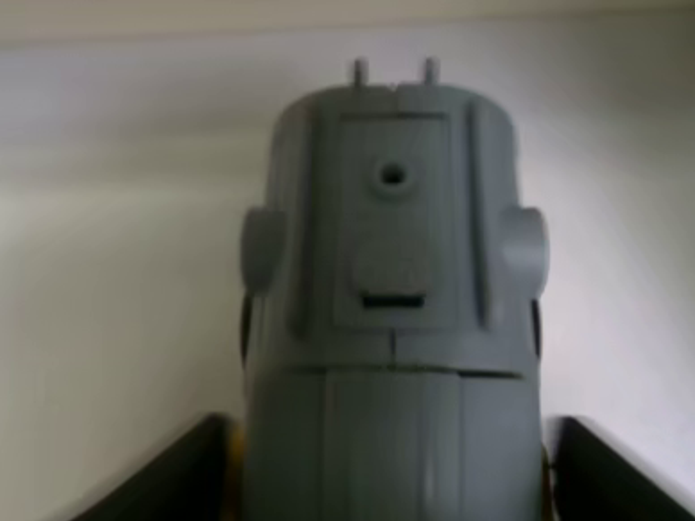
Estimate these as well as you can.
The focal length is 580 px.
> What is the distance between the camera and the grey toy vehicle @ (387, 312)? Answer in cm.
8.2 centimetres.
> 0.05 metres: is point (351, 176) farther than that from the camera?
Yes.
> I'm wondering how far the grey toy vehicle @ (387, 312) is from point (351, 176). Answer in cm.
2.2 centimetres.
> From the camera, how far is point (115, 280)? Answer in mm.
157 millimetres.
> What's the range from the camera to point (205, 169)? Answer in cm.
17.1 centimetres.
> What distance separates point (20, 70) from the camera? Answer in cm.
19.4 centimetres.
